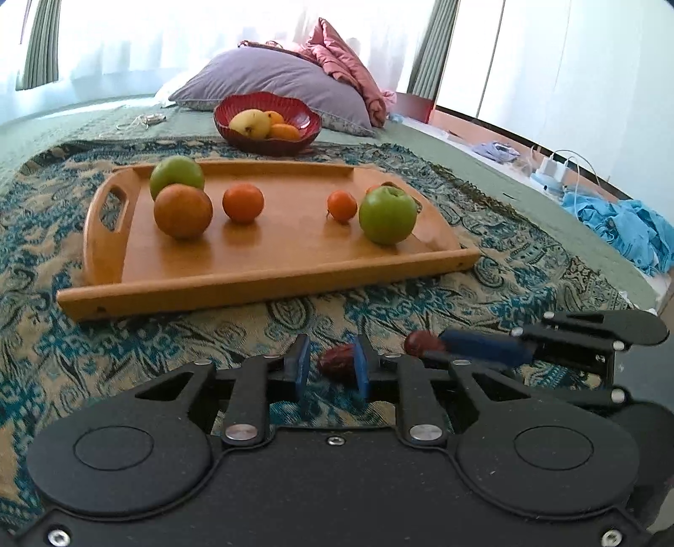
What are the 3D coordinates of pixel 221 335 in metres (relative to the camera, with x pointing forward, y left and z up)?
(0.188, 0.072, -0.045)

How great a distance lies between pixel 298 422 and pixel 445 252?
21.6cm

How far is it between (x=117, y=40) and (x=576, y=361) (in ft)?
6.188

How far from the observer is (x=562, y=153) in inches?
34.18

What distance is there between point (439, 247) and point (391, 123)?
114.8cm

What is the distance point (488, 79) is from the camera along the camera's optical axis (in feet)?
4.052

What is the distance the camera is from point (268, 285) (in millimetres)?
212

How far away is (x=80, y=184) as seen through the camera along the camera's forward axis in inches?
11.89

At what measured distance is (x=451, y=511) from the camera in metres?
0.037

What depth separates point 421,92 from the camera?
1.665m

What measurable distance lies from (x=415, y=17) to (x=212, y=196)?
6.241 feet

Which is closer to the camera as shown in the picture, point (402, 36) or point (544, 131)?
point (544, 131)

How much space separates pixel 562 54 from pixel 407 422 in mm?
1556

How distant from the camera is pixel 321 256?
278 millimetres

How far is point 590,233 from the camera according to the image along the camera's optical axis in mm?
603

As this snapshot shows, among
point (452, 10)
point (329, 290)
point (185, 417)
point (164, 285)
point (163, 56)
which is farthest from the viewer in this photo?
point (452, 10)

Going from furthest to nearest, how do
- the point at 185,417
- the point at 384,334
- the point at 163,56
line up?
the point at 163,56 > the point at 384,334 > the point at 185,417

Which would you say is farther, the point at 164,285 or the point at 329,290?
the point at 329,290

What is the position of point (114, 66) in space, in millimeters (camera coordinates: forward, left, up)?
(1046, 1115, 1005)

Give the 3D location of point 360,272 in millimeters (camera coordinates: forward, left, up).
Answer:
(245, -20, -6)

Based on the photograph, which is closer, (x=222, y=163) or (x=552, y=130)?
(x=222, y=163)

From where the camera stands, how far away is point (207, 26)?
1134mm

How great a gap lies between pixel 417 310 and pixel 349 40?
5.863 feet
